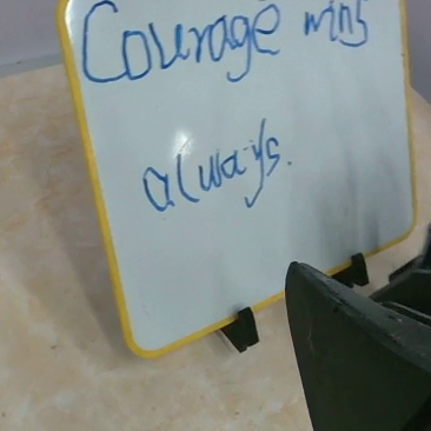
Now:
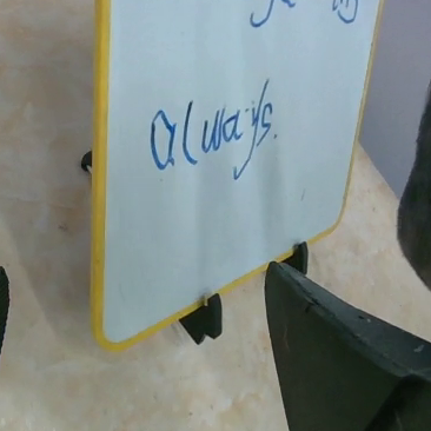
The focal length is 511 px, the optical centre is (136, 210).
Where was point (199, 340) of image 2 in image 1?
[241, 350]
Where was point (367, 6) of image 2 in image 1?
[382, 23]
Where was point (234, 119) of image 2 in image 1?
[233, 158]
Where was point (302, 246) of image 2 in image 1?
[357, 258]
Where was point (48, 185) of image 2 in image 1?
hidden
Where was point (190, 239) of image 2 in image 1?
[208, 263]
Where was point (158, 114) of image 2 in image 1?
[147, 171]
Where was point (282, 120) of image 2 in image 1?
[293, 148]
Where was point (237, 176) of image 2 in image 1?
[250, 204]
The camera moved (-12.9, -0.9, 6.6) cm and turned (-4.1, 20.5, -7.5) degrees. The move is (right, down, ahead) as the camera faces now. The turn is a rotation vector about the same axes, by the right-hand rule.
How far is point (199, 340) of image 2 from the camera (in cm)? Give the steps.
In image 1: (241, 350)
Lens distortion: small
Without the rotation = (241, 350) rotated by (4.1, -20.5, 7.5) degrees = (40, 311)
Parallax in x = 40 - 199 = -159 px
Pixels from centre = 40 - 136 = -96 px
Depth = (focal length * move right - pixels from centre * move ahead) / parallax = (511 * (-12.9) - (-96) * 6.6) / (-159) = (-6591.9 - (-633.6)) / (-159) = -5958.3 / (-159) = 37.5 cm
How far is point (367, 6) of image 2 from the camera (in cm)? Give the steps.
In image 1: (382, 23)
Lens distortion: small
Without the rotation = (382, 23) rotated by (4.1, -20.5, 7.5) degrees = (208, 22)
Parallax in x = 208 - 367 = -159 px
Pixels from centre = 208 - 136 = 72 px
Depth = (focal length * move right - pixels from centre * move ahead) / parallax = (511 * (-12.9) - 72 * 6.6) / (-159) = (-6591.9 - 475.2) / (-159) = -7067.1 / (-159) = 44.4 cm
